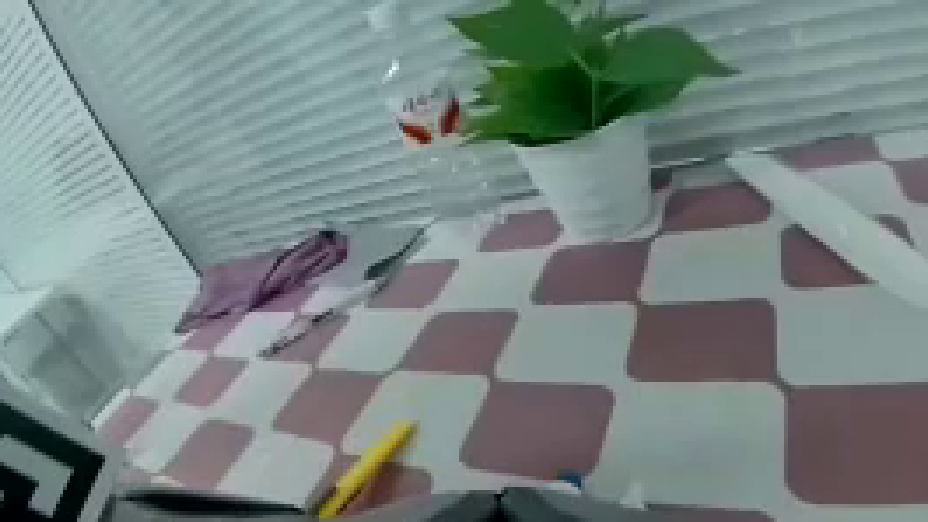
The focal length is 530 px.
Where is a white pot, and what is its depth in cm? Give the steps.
Pixel: (597, 183)
Edge pixels: (547, 199), (648, 170)
Size in the image = sqrt((648 - 547)^2 + (199 - 170)^2) = 105 px
Actual size ≈ 8.0 cm
Depth = focal length * actual size / size in the image = 530 * 8.0 / 105 = 40.4 cm
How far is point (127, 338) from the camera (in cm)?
116.7
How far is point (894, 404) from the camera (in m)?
0.209
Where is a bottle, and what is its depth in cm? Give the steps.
Pixel: (425, 99)
Edge pixels: (387, 6), (473, 228)
Size in the image = sqrt((473 - 387)^2 + (228 - 6)^2) = 238 px
Actual size ≈ 21.4 cm
Depth = focal length * actual size / size in the image = 530 * 21.4 / 238 = 47.7 cm
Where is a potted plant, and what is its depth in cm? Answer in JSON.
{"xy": [579, 99], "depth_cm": 37.1}
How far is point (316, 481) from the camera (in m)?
0.308
